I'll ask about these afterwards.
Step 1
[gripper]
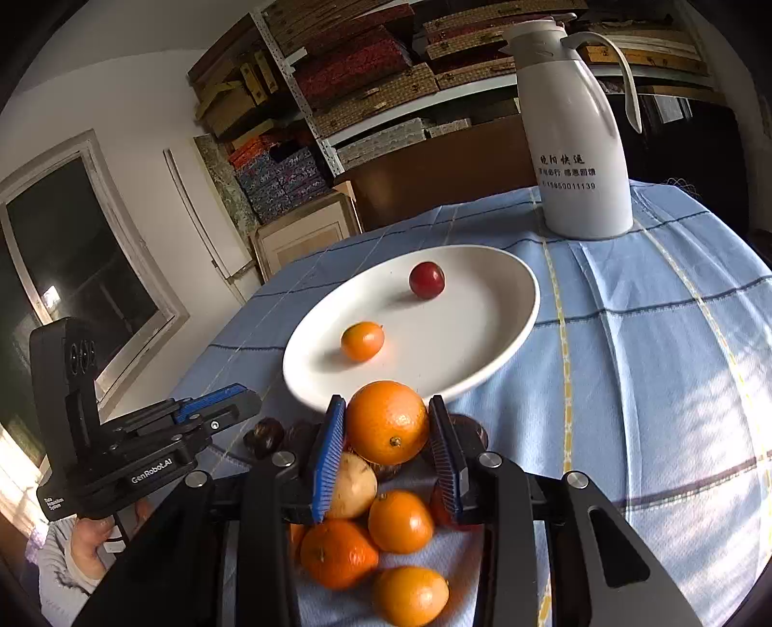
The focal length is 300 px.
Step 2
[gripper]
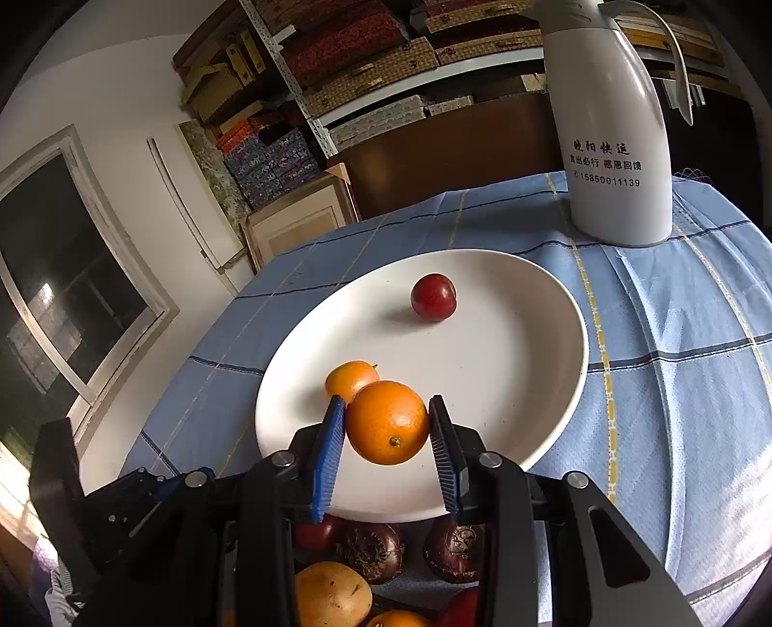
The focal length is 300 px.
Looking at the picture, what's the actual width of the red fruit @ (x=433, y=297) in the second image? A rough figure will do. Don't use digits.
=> thirty-nine millimetres
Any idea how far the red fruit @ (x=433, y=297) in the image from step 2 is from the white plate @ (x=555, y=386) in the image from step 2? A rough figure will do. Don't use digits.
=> one hundred twenty-four millimetres
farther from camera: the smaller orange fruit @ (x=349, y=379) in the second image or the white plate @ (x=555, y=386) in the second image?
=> the smaller orange fruit
